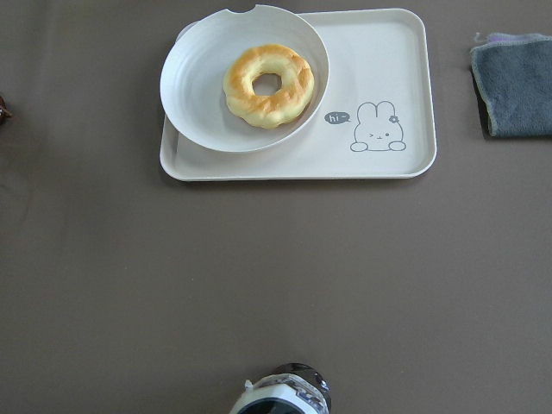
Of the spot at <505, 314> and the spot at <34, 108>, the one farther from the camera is the spot at <34, 108>.
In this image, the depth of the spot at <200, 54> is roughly 20 inches.
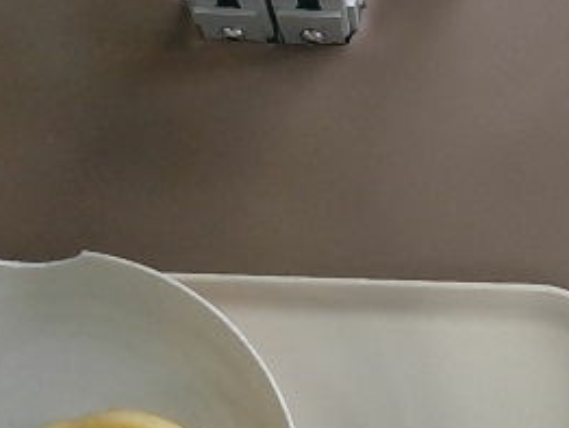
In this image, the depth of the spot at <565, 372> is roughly 14 inches.
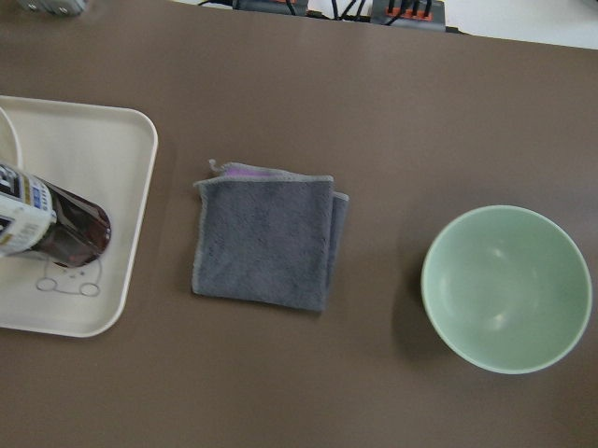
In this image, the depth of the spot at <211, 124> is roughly 17 inches.
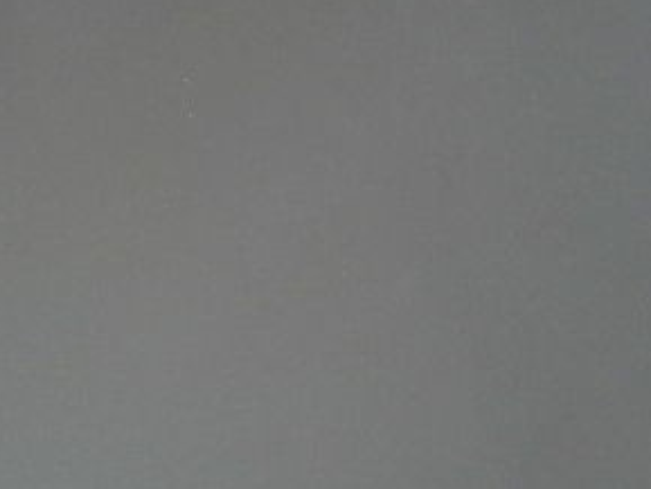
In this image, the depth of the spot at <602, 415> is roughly 14 inches.
